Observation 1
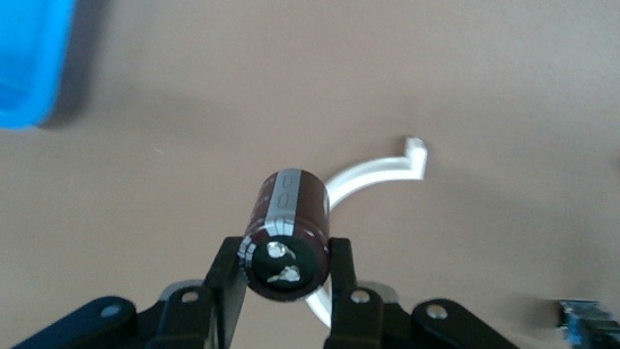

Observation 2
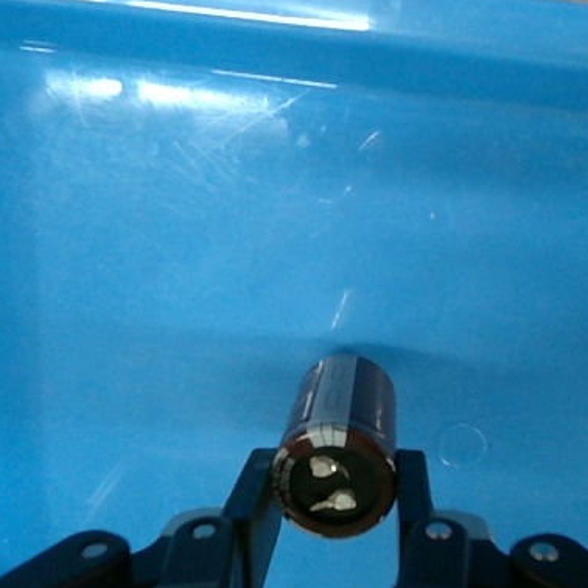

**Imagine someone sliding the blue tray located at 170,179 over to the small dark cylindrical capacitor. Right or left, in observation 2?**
right

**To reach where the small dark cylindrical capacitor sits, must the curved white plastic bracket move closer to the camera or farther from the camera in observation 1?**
closer

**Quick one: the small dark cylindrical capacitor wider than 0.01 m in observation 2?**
yes

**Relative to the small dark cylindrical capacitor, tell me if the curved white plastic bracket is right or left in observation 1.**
right

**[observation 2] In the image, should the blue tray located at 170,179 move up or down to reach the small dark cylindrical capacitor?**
down

